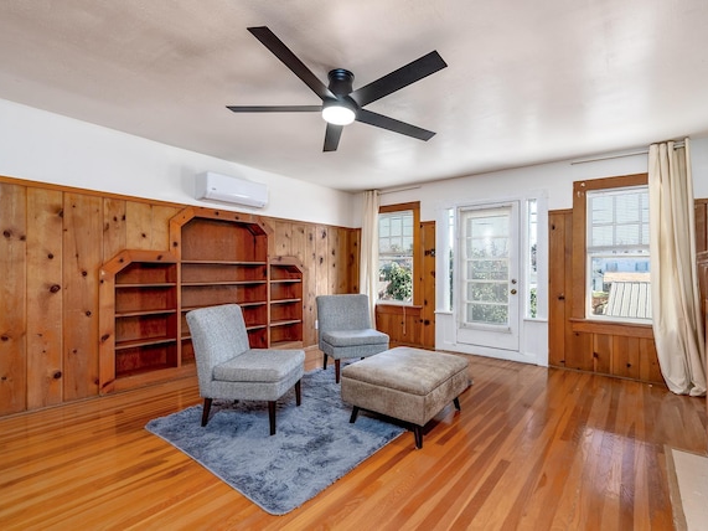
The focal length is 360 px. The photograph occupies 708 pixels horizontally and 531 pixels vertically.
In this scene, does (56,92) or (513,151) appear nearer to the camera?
(56,92)

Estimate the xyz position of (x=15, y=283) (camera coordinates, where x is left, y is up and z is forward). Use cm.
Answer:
(267, -14, 291)

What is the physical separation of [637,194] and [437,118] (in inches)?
98.2

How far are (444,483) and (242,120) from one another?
122 inches

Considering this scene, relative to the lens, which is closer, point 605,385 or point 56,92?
point 56,92

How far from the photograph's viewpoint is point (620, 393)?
3278mm

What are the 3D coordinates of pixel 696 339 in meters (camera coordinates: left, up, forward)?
(-3.21, -0.69, 3.25)

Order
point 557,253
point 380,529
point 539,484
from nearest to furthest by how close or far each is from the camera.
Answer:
point 380,529, point 539,484, point 557,253

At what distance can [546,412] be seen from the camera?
289 centimetres

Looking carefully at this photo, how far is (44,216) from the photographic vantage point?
3.05m

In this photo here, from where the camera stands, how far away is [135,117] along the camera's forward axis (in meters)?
3.11

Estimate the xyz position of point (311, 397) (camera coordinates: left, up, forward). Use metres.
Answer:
(0.38, -1.20, 3.26)

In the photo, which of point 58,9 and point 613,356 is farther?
point 613,356

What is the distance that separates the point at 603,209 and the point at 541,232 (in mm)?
670

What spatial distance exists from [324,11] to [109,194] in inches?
107

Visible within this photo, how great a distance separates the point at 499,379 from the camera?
12.4 feet

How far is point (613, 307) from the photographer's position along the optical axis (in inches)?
153

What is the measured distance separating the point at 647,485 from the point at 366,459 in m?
1.57

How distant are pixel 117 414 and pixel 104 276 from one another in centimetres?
124

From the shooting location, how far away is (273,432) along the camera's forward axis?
8.33 ft

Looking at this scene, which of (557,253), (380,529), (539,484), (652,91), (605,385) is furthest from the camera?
(557,253)

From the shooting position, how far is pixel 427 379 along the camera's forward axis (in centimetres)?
247

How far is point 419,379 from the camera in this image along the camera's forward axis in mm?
2451
